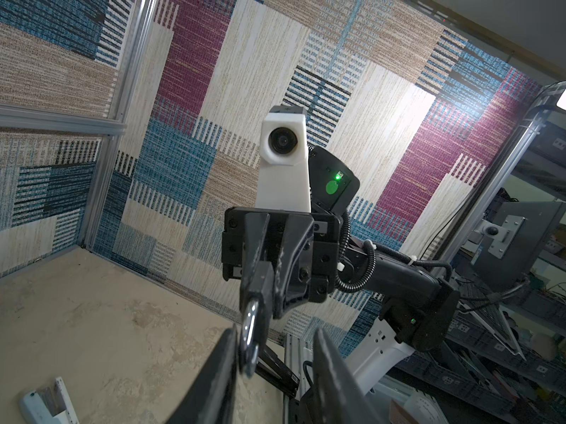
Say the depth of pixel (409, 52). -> 59.8 centimeters
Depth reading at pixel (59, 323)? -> 51.0 centimeters
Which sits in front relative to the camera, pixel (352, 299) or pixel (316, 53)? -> pixel (316, 53)
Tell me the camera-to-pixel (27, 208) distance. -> 54.4 centimeters
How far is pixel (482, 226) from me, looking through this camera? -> 68.8 centimeters
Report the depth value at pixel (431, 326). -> 40.2 centimeters
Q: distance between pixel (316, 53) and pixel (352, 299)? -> 68.8 centimeters
